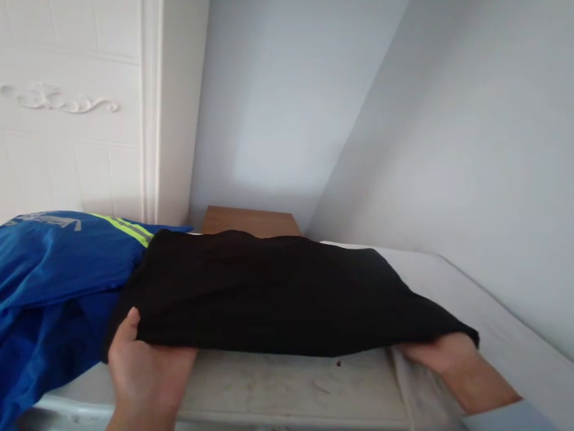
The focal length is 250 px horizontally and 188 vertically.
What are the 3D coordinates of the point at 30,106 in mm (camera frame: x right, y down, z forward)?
(-604, -340, 473)

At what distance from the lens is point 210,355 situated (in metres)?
0.322

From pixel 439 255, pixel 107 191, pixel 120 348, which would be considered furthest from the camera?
pixel 439 255

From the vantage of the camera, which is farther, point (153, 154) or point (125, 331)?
point (153, 154)

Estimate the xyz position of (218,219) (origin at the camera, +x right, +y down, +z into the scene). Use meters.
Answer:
(-0.352, 0.021, 1.243)

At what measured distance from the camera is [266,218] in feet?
4.459

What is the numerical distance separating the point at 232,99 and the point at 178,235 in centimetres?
101.3

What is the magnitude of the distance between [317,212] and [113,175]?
111.7 cm

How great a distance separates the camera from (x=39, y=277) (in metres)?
0.292

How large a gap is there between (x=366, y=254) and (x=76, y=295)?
1.844 ft

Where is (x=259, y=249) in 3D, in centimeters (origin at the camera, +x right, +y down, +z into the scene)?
(-6.6, 9.8, 56.5)

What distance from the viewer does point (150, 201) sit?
0.695 m

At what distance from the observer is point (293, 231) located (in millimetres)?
1396

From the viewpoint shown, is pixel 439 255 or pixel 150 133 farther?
pixel 439 255

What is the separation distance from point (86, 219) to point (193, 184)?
874 millimetres

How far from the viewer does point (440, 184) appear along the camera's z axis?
775mm

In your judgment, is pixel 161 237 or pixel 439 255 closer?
pixel 161 237

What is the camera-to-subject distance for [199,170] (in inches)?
51.05

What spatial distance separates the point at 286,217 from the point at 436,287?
87.6 cm

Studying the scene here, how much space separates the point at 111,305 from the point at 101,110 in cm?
56.5

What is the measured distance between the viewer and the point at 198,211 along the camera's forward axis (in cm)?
139.1

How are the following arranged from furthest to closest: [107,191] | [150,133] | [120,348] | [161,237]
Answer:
[107,191], [150,133], [161,237], [120,348]

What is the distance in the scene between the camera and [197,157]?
1253 millimetres
